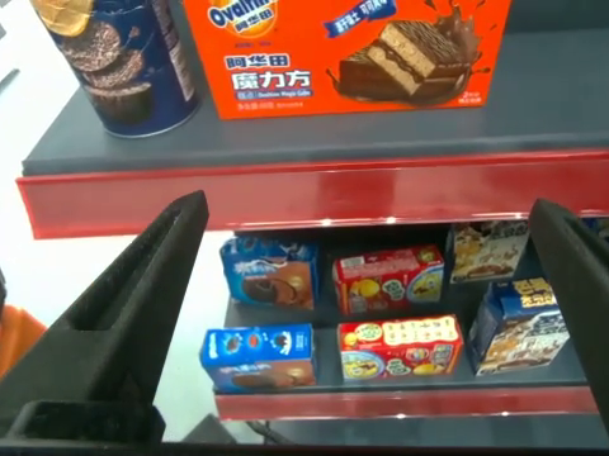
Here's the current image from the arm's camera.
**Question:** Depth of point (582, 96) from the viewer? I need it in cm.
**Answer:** 24.9

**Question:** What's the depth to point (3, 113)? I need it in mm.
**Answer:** 2177

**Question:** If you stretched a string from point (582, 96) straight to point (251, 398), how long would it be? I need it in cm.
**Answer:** 49.0

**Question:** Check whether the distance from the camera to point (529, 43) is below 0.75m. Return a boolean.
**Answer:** true

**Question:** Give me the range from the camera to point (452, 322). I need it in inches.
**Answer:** 19.9

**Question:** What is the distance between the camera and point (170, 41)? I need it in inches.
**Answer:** 9.7

